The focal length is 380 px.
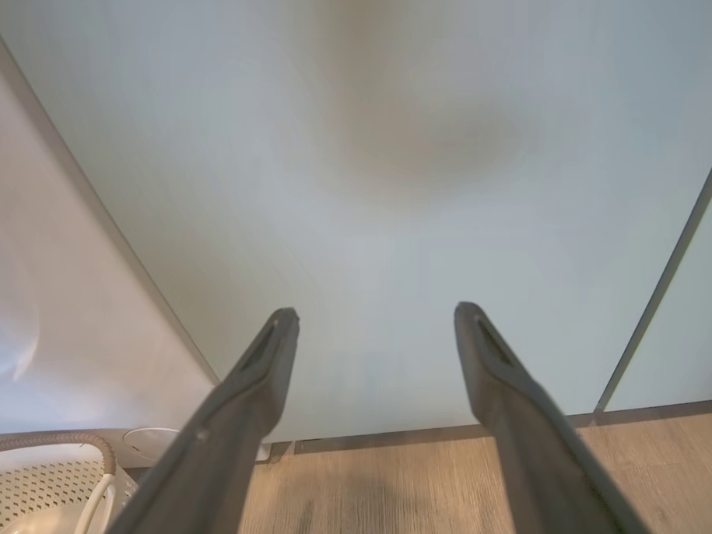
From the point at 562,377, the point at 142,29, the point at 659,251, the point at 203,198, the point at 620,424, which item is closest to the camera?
the point at 142,29

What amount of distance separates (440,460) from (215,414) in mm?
510

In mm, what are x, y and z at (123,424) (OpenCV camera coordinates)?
(-266, 181, 440)

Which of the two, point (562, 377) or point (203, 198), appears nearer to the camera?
point (203, 198)

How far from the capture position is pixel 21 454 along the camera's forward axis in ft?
1.50

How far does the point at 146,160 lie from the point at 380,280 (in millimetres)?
174

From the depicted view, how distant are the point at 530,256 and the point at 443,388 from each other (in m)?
0.18

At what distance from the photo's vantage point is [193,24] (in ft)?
0.60

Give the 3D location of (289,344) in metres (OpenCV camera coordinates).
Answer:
(-0.016, 0.019, 0.092)

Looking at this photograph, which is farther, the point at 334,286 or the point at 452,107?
the point at 334,286

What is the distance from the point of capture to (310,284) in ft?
0.97

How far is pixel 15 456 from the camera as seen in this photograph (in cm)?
45.8

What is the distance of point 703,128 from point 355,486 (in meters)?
0.52

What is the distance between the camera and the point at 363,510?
18.57 inches

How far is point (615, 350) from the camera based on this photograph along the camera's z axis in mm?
360

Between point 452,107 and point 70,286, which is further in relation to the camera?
point 70,286

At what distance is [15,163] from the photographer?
0.23 meters

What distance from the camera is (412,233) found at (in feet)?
0.87

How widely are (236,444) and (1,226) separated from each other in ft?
0.99

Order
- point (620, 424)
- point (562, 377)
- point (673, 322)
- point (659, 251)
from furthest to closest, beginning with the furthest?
point (620, 424) > point (562, 377) > point (673, 322) > point (659, 251)

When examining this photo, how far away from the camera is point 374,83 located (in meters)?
0.20

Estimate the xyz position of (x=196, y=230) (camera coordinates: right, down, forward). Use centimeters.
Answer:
(-10.8, -2.5, 26.3)

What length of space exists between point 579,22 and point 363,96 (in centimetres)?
11.4
